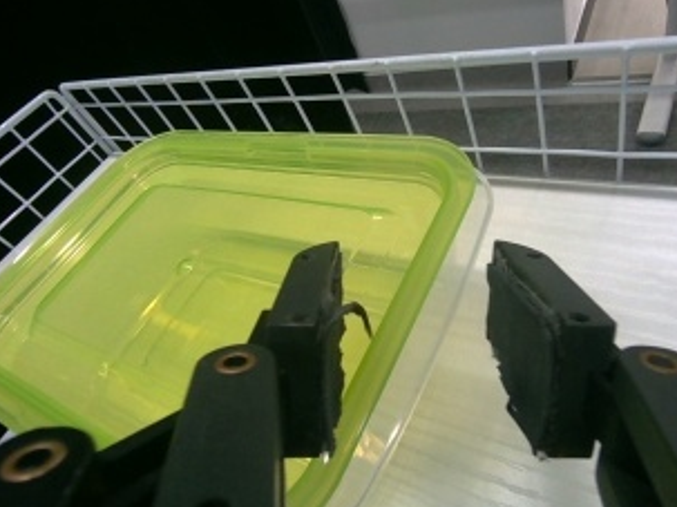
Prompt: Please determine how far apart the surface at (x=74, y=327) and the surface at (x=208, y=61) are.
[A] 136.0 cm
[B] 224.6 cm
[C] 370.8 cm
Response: [A]

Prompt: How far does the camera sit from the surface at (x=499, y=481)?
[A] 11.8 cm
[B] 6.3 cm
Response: [A]

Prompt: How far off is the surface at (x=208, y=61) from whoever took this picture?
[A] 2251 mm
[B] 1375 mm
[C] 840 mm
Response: [B]

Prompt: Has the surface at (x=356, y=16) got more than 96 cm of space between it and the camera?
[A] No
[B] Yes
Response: [B]

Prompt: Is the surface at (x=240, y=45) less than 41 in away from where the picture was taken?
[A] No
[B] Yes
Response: [A]

